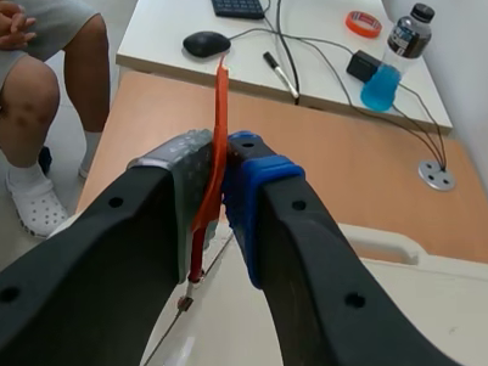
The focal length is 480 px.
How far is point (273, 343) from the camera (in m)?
0.350
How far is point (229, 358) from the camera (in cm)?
33.5
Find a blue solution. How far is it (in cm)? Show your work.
Pixel: (377, 94)
Endpoints: (371, 109), (392, 66)
Size in pixels = √((392 - 371)² + (109 - 66)²) = 48 px
Actual size ≈ 9.3 cm
Depth = focal length × actual size / size in pixels = 480 × 9.3 / 48 = 93.0 cm
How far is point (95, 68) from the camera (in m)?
1.220
